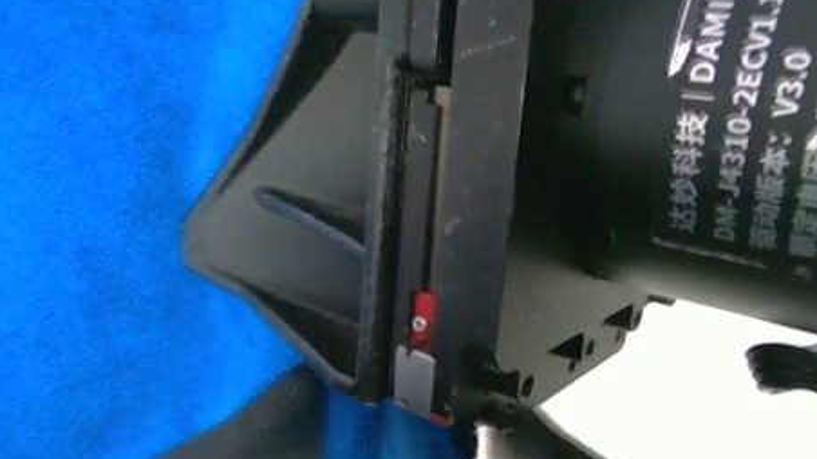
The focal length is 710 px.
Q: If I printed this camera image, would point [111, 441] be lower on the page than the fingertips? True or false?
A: True.
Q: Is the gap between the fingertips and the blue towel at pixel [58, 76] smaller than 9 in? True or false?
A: True.
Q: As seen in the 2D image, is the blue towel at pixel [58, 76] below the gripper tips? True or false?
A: False.
